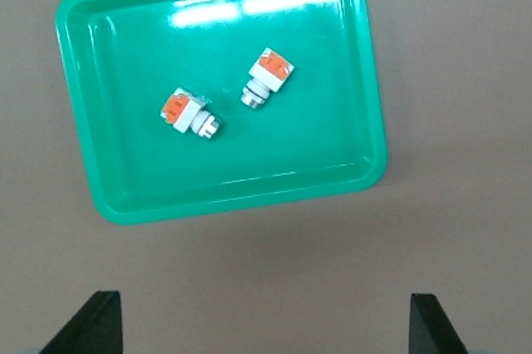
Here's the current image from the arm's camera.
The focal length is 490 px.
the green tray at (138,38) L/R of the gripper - left
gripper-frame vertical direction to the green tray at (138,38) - up
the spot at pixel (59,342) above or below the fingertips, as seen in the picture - below
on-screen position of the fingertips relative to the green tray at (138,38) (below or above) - below
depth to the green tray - 55.1 centimeters
